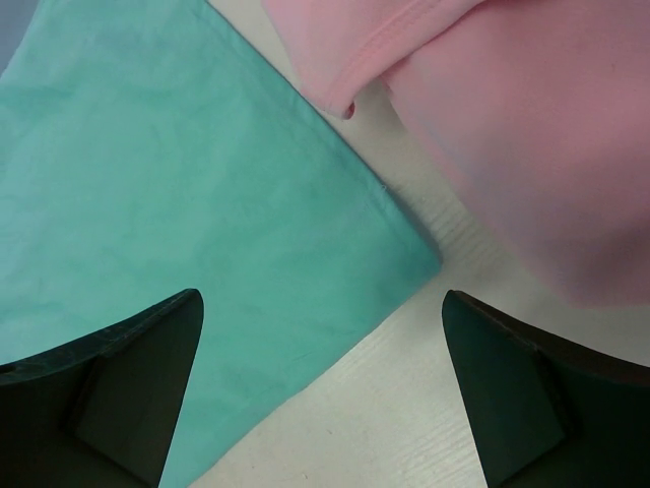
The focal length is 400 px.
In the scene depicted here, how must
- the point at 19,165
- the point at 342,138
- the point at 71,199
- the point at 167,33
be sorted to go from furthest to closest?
the point at 19,165 > the point at 71,199 > the point at 167,33 > the point at 342,138

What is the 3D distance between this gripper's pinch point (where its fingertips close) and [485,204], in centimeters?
7.7

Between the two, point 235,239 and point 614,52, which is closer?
point 614,52

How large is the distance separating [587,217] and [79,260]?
39.9 cm

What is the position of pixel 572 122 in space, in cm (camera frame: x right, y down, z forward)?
(7.6, -3.7, 12.1)

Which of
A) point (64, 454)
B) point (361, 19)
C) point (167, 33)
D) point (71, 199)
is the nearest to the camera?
point (64, 454)

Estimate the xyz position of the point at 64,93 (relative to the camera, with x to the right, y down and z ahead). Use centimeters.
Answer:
(-25.2, -14.6, 38.6)

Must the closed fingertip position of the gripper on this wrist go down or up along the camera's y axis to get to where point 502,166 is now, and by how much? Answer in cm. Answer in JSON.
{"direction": "up", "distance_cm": 4.6}

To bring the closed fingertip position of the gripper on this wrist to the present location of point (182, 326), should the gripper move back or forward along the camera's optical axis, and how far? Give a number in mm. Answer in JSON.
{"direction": "back", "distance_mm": 20}

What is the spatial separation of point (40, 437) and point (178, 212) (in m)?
0.268

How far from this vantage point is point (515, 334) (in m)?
0.095

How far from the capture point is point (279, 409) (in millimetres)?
276

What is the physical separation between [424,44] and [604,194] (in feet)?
0.253

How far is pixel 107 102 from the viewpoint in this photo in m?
0.359

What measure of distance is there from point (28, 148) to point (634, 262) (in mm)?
506

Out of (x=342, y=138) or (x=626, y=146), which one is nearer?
(x=626, y=146)

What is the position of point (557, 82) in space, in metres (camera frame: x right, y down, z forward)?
(0.071, -0.048, 0.119)

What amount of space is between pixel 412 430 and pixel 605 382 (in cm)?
19.8

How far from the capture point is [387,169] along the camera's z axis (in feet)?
0.806

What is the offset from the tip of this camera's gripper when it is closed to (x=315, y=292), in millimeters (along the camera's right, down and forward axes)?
(-2, 14, 117)

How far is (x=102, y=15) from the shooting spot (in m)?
0.364

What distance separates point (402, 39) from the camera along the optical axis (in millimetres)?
142

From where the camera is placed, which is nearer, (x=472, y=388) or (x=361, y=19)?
(x=472, y=388)

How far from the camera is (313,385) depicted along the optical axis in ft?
0.872

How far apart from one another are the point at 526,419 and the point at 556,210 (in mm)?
78

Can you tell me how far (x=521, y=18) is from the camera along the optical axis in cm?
11.8

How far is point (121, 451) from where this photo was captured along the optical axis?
9.2cm
